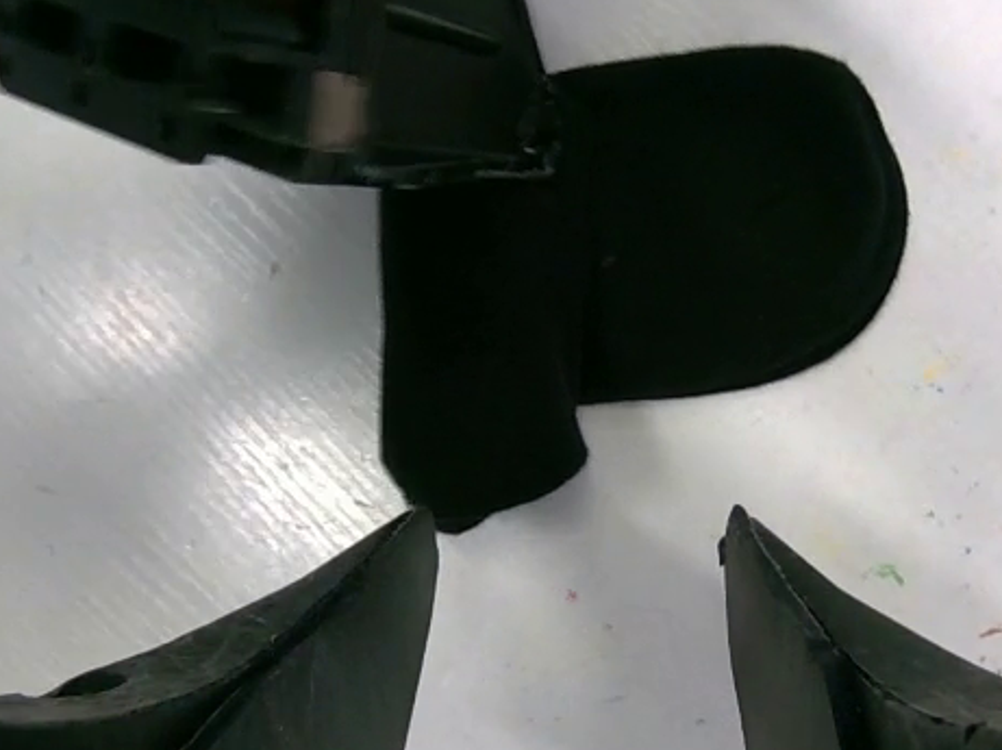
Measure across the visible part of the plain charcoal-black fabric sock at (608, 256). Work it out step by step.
Real size ≈ 13.5 cm
Opposite edges: (382, 365), (882, 125)
Size in pixels = √((882 − 382)² + (365 − 125)²) = 555 px
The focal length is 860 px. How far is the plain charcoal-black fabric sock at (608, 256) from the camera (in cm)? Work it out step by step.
Distance from the camera = focal length × real size / size in pixels = 860 × 13.5 / 555 = 20.9 cm
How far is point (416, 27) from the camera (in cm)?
13.1
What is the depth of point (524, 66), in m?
0.165
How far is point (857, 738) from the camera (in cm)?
7.4
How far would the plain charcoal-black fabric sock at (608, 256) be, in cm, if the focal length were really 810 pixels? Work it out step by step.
Distance from the camera = focal length × real size / size in pixels = 810 × 13.5 / 555 = 19.7 cm
